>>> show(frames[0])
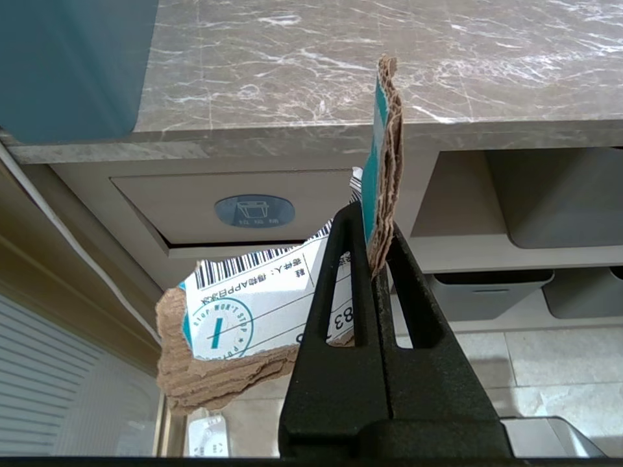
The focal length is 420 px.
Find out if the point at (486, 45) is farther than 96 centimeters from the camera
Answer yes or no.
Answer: no
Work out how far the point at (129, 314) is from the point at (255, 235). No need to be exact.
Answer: 26 centimeters
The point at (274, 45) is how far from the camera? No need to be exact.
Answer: 39 centimeters
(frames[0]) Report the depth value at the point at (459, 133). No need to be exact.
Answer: 36 centimeters
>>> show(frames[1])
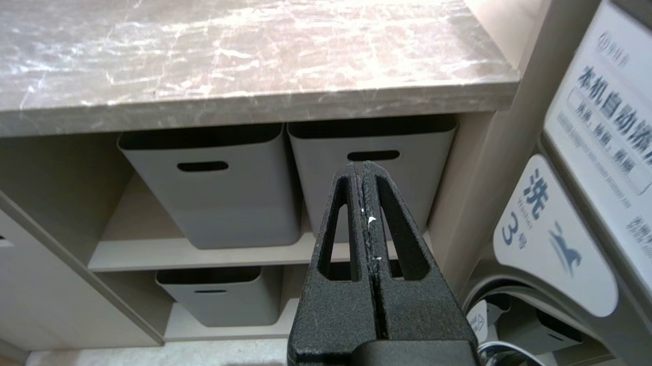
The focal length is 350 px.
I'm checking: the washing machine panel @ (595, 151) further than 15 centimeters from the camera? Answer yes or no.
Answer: yes
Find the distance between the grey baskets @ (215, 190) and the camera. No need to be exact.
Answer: 59 centimeters
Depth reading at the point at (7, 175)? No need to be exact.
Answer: 56 centimeters
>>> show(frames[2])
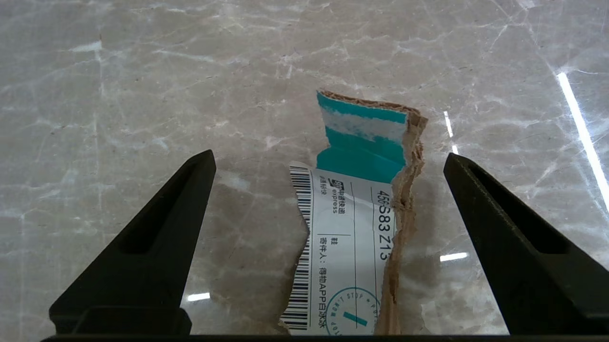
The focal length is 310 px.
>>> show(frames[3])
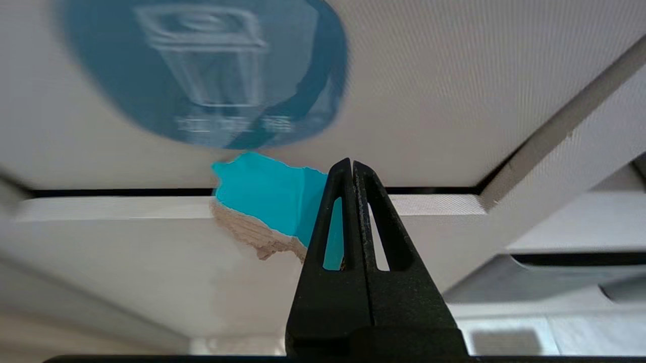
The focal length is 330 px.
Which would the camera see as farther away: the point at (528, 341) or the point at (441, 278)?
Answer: the point at (528, 341)
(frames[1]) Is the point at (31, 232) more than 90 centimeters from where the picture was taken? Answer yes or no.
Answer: no
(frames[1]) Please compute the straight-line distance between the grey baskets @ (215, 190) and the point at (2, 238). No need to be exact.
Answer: 42 centimeters
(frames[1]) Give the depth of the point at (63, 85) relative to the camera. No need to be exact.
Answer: 41 centimeters
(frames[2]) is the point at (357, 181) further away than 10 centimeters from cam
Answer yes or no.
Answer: yes
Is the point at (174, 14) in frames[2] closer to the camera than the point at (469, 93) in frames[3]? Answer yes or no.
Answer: no
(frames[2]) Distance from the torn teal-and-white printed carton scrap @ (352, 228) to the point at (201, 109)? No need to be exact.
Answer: 10 centimeters
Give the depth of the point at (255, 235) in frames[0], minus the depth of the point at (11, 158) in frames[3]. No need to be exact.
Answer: 46 centimeters
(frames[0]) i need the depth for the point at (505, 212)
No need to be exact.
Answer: 77 centimeters
